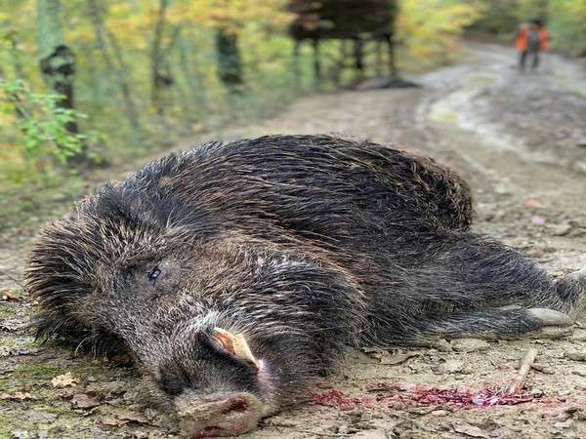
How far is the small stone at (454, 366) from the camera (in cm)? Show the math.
Endpoints: (437, 369), (470, 368)
Physical size ≈ 16.5 cm
Apparent size = √((470 − 437)² + (369 − 368)²) = 33 px
Focal length ≈ 650 px
Depth = focal length × physical size / apparent size = 650 × 16.5 / 33 = 325.0 cm
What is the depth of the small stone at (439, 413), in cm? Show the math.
Endpoints: (430, 413), (449, 413)
Physical size ≈ 8.4 cm
Apparent size = 449 − 430 = 19 px
Depth = focal length × physical size / apparent size = 650 × 8.4 / 19 = 287.4 cm
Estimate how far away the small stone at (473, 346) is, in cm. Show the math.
Endpoints: (451, 345), (490, 345)
Physical size ≈ 20.5 cm
Apparent size = 490 − 451 = 39 px
Depth = focal length × physical size / apparent size = 650 × 20.5 / 39 = 341.7 cm
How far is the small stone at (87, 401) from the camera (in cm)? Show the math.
Endpoints: (71, 401), (100, 402)
Physical size ≈ 13.5 cm
Apparent size = √((100 − 71)² + (402 − 401)²) = 29 px
Depth = focal length × physical size / apparent size = 650 × 13.5 / 29 = 302.6 cm
